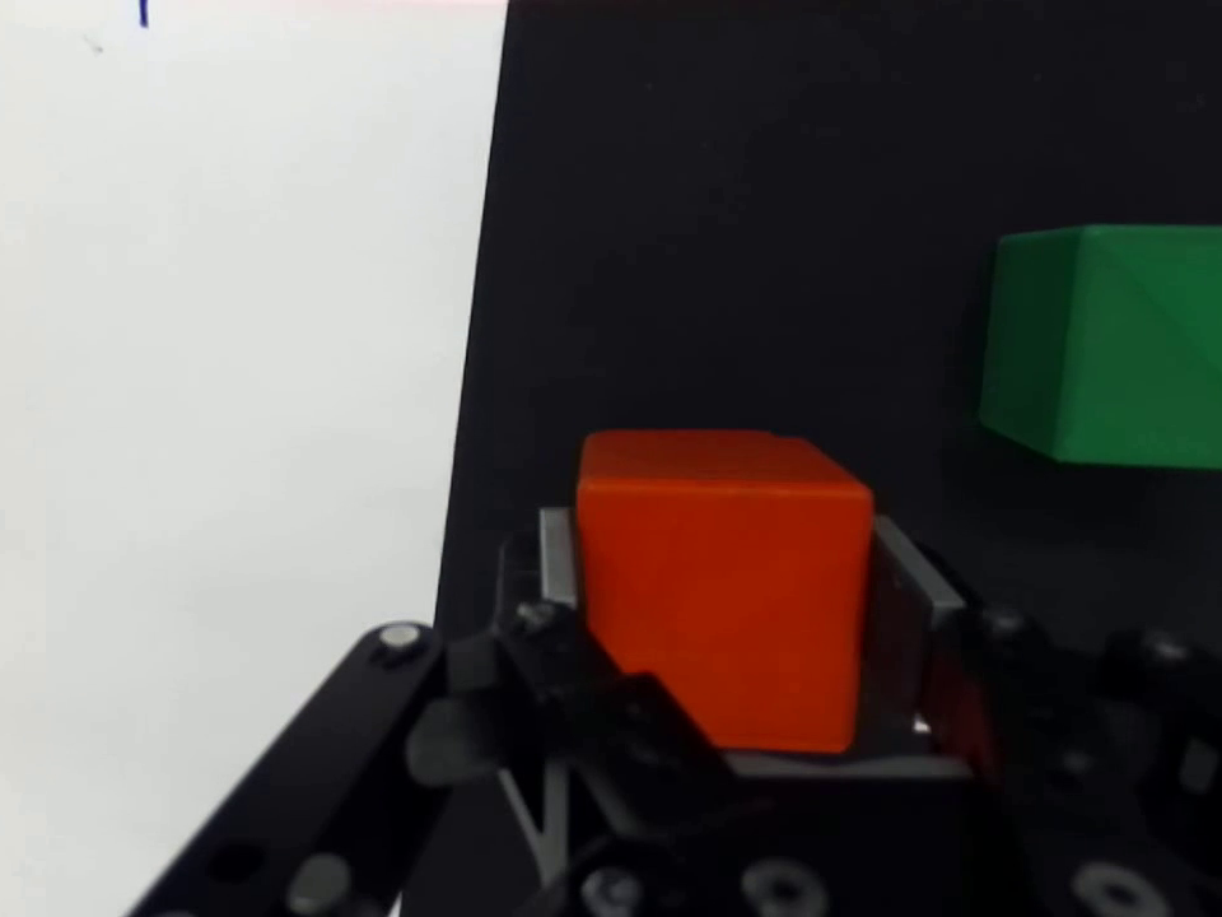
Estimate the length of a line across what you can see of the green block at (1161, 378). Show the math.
True span ≈ 5.0 cm
Edge pixels: (1157, 468), (1168, 225)
Apparent span = √((1168 - 1157)² + (468 - 225)²) = 243 px
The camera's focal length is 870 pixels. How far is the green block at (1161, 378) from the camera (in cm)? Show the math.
Depth = focal length × true span / apparent span = 870 × 5.0 / 243 = 17.9 cm
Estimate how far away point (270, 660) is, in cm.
28.2
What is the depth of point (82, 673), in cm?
29.3
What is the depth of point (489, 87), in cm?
23.8
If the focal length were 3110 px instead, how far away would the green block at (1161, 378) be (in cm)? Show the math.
Depth = focal length × true span / apparent span = 3110 × 5.0 / 243 = 64.0 cm
